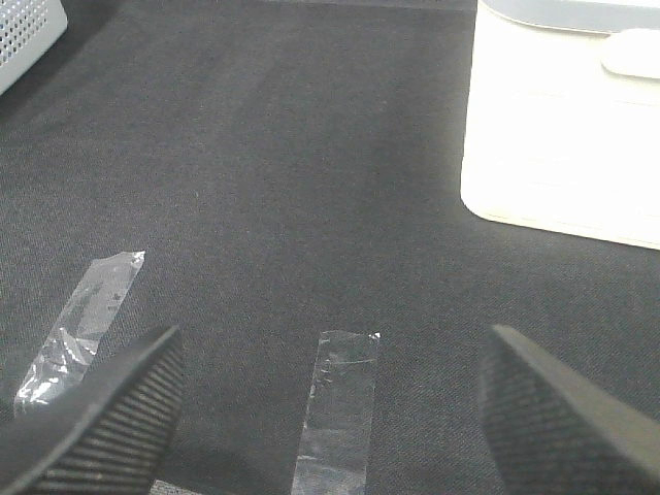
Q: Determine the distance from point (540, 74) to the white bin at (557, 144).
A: Approx. 0.062 meters
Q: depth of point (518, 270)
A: Approx. 0.420 meters
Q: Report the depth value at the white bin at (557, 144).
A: Approx. 0.368 meters
